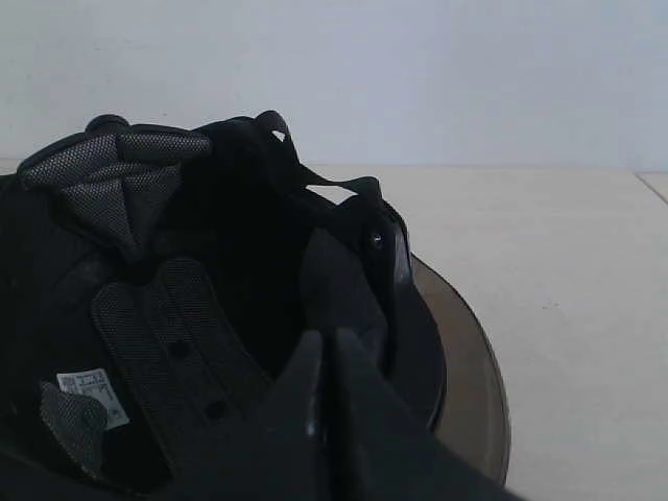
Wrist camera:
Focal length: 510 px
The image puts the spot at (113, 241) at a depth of 34 centimeters.
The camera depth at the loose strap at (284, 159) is 32 centimeters.
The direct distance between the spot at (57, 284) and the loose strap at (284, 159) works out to 16 centimeters.
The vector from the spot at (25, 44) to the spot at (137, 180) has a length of 43 centimeters.
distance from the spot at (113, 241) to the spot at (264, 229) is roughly 10 centimeters
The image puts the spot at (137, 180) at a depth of 32 centimeters.
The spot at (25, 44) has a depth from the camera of 62 centimeters.
